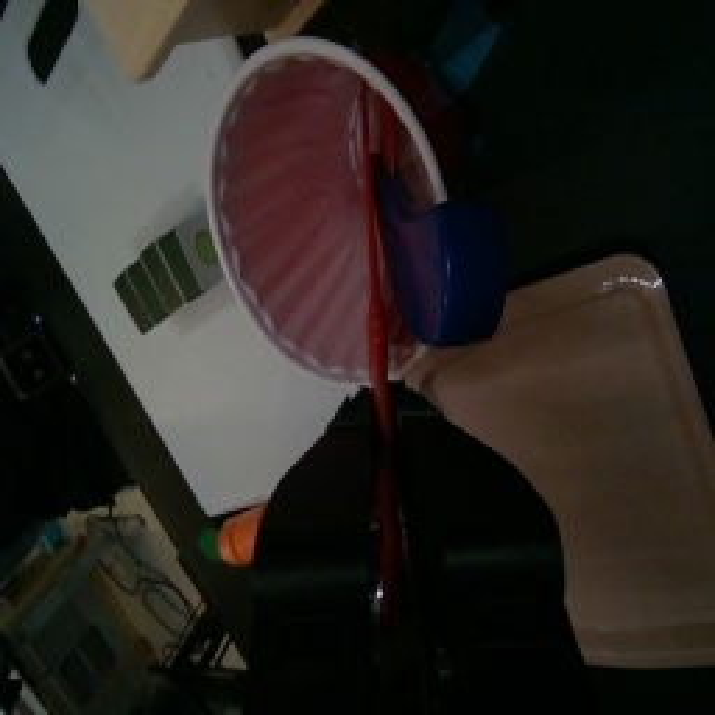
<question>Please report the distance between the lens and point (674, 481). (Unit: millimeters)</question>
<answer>251 millimeters</answer>
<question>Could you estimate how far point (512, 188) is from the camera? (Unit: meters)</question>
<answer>0.232 meters</answer>
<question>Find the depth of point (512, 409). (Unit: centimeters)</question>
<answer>27.8 centimeters</answer>
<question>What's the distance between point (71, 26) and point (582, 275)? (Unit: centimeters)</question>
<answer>36.9 centimeters</answer>
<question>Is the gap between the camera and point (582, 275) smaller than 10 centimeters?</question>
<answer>no</answer>
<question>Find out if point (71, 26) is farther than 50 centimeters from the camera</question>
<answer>no</answer>
